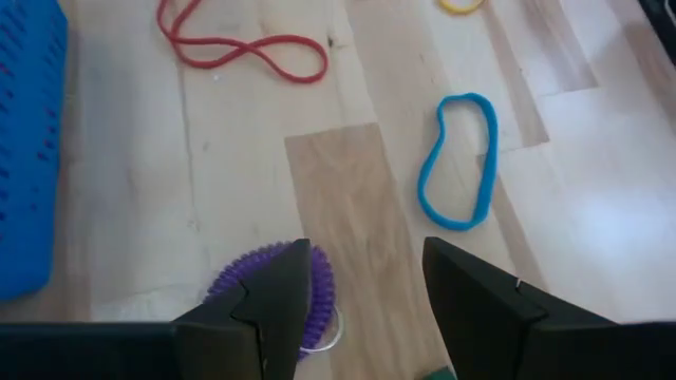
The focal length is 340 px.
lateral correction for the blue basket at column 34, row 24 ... Left: 13 cm.
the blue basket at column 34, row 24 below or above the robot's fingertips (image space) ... Above.
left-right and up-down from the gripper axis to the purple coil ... Left: 2 cm, then down: 3 cm.
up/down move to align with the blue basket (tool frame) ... Up: 7 cm.
